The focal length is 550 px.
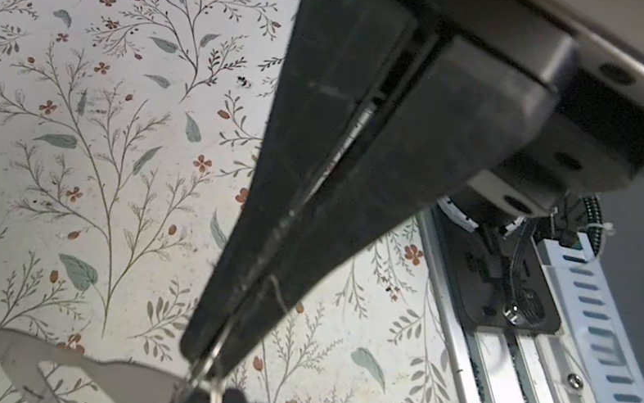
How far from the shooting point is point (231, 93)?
48.7 centimetres

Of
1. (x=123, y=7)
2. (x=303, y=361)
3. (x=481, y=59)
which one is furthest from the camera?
(x=123, y=7)

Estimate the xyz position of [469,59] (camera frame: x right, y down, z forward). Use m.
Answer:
(0.024, -0.023, 0.097)

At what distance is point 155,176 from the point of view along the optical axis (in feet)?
1.382

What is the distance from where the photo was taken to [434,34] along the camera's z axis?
0.100 m

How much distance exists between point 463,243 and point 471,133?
1.195 feet

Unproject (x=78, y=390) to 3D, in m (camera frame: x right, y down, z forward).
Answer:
(-0.148, 0.106, 0.331)

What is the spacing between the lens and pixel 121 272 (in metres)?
0.375

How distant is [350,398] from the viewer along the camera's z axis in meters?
0.377

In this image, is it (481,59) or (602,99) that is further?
(602,99)

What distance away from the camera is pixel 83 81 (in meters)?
0.450

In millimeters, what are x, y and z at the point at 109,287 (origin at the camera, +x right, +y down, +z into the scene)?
(-145, 55, 366)

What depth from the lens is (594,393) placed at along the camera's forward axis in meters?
0.427

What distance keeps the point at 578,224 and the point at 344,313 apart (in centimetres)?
22.2

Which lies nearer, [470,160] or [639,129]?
[470,160]

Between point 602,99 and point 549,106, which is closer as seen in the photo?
point 549,106

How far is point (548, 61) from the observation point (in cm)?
9.9

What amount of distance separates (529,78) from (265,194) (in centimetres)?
4.9

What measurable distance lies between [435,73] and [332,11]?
0.067 feet

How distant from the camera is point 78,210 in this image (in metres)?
0.388

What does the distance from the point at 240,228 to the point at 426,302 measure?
337mm

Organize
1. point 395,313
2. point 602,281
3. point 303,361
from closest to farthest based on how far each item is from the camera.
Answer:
point 303,361 → point 395,313 → point 602,281

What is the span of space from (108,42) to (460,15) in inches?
18.06
